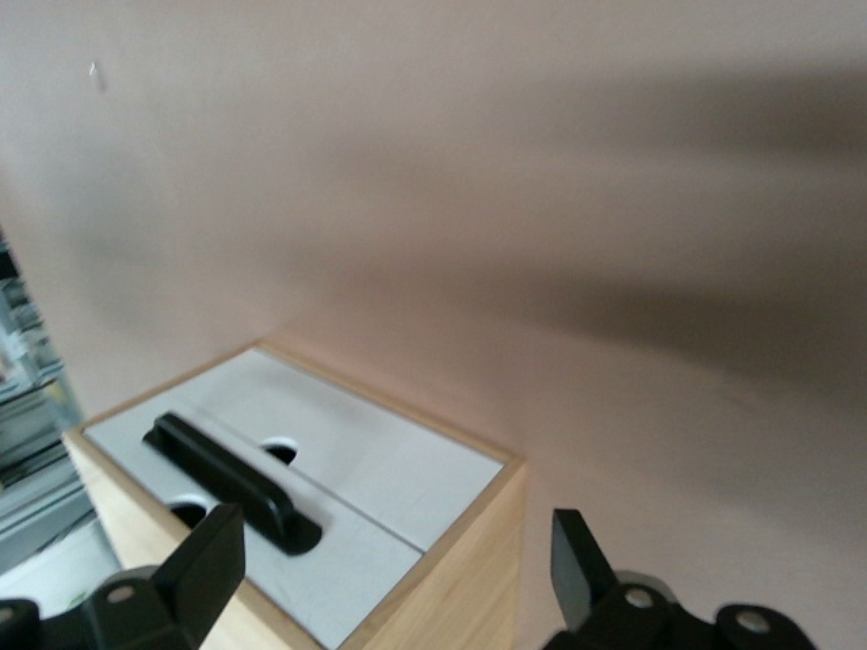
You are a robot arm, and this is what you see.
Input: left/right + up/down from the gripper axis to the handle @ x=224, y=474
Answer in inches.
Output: Move 5.4in left and 2.7in down.
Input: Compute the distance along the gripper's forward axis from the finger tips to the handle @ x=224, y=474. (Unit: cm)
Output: It's 19.9cm.
